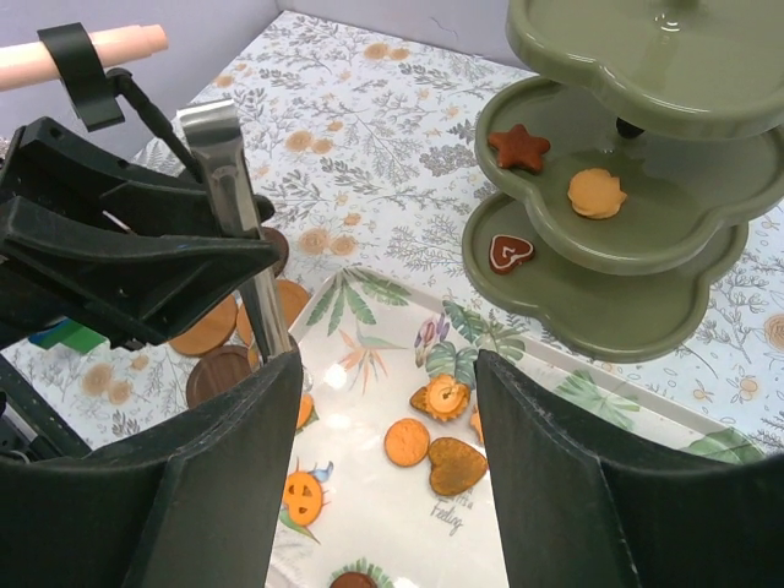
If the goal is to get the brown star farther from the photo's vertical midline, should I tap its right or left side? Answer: left
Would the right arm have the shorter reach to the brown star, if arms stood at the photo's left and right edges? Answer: yes
